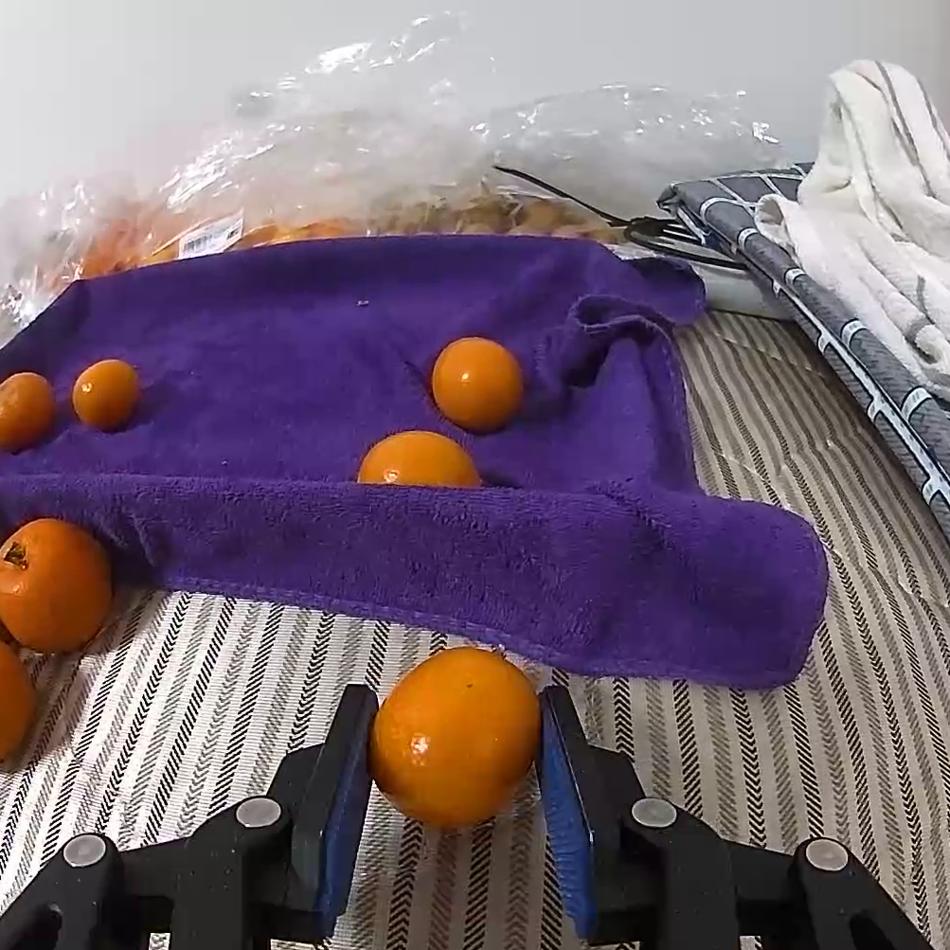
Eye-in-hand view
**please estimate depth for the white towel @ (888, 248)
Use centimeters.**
That's 17.9cm.

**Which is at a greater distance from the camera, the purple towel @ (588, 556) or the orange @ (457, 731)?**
That would be the purple towel.

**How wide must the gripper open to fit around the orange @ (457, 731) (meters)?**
0.029m or so.

